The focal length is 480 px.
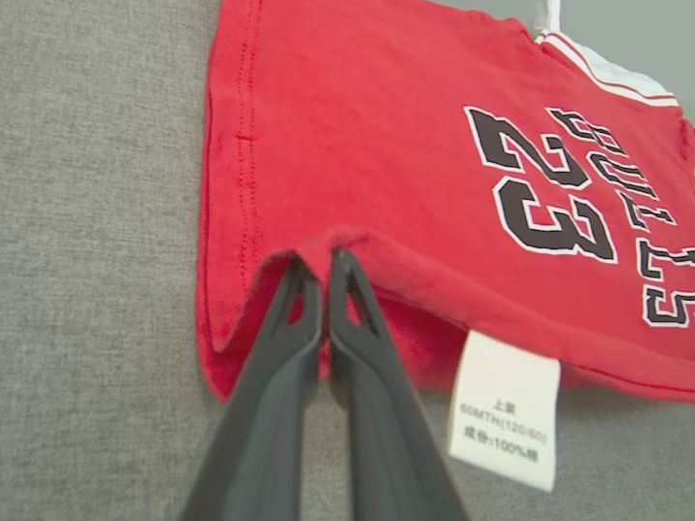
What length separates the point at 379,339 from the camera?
8.3 centimetres

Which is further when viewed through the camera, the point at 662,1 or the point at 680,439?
the point at 662,1

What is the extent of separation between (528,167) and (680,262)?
11.9 centimetres

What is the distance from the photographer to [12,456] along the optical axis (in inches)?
4.30

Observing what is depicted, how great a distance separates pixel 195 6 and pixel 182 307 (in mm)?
151

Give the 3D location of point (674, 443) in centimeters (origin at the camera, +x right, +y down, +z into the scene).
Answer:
(14.6, 8.2, 22.4)

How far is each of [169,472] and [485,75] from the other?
11.44 inches

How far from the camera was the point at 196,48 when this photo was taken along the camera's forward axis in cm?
19.7

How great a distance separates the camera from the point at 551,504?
17.8cm

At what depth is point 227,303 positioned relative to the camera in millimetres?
144

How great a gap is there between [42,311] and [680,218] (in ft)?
1.230

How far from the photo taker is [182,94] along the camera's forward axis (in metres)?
0.181

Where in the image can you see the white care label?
(504,411)

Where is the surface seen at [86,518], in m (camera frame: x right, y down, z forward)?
(-0.063, 0.063, 0.112)

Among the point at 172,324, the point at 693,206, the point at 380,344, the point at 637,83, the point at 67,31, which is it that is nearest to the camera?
the point at 380,344

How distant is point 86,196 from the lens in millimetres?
144

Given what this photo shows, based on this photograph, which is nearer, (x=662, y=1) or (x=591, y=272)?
(x=591, y=272)

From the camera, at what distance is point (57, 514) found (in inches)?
4.30
